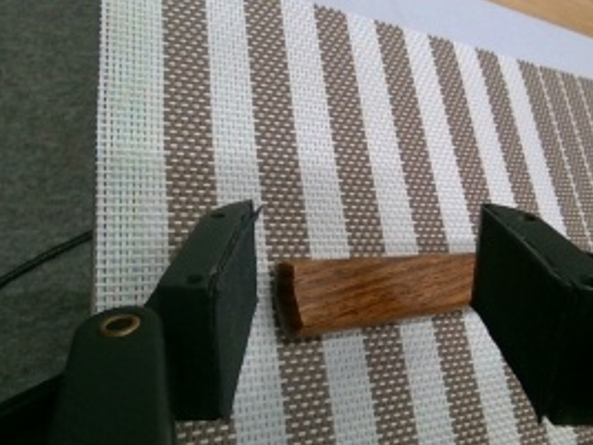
Operator: hey which is further back, the wooden handle at <377, 293> or the point at <335, 43>
Robot: It's the point at <335, 43>.
Operator: In this image, is the point at <538, 100> over 11 centimetres away from the camera?
Robot: Yes
Operator: I need to know which of the point at <51, 38> and the point at <120, 94> is farther from the camera.
Robot: Farther: the point at <51, 38>
